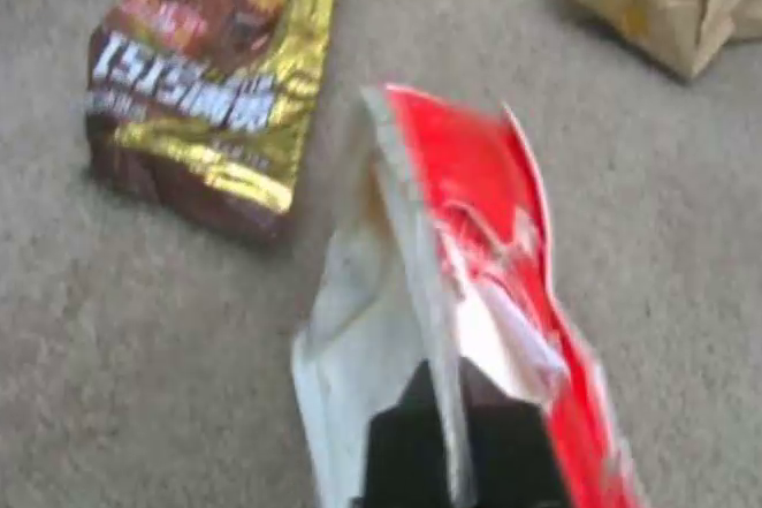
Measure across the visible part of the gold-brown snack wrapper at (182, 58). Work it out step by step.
Real span ≈ 8.0 cm
Edge pixels: (91, 42), (320, 84)
Span in pixels = √((320 − 91)² + (84 − 42)²) = 233 px
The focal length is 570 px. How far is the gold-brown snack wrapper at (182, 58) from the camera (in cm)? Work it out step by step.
Depth = focal length × real span / span in pixels = 570 × 8.0 / 233 = 19.6 cm
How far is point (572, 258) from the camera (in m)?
0.23
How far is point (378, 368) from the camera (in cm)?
14.5
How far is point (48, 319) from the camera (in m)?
0.17
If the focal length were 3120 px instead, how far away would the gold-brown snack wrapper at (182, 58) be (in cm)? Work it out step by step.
Depth = focal length × real span / span in pixels = 3120 × 8.0 / 233 = 107.1 cm
